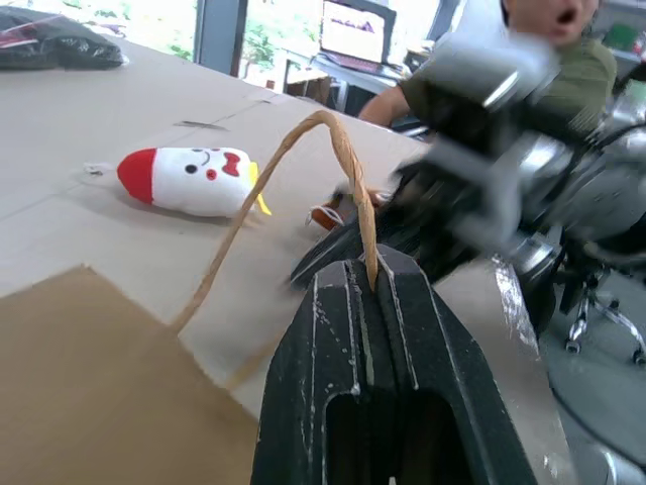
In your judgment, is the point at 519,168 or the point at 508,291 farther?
the point at 508,291

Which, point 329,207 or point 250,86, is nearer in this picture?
point 329,207

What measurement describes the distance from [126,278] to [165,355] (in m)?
0.06

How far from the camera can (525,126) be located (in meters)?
0.18

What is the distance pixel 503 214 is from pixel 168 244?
21.3cm

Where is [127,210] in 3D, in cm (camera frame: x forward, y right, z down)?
(29.6, -14.7, -2.4)

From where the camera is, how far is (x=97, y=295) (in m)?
0.22

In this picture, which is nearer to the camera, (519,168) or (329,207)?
(519,168)

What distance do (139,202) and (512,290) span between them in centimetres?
31.8

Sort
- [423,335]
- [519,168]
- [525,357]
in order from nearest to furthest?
1. [423,335]
2. [519,168]
3. [525,357]

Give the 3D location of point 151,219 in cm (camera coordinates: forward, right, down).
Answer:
(29.5, -12.8, -1.7)

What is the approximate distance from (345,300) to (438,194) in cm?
13.1

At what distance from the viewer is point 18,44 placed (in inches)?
17.89

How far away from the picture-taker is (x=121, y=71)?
1.908 ft

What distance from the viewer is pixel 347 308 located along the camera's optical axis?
0.227 ft

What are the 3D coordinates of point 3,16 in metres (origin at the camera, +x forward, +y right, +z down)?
(0.470, -0.384, -0.271)

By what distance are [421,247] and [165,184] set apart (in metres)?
0.19

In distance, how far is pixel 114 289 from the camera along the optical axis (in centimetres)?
22.5

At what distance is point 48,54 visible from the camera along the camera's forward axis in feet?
1.60

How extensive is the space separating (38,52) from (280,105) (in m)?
0.32

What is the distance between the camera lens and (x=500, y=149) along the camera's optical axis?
0.18 metres

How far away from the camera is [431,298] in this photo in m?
0.07

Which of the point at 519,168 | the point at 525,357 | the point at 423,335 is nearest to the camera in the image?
the point at 423,335
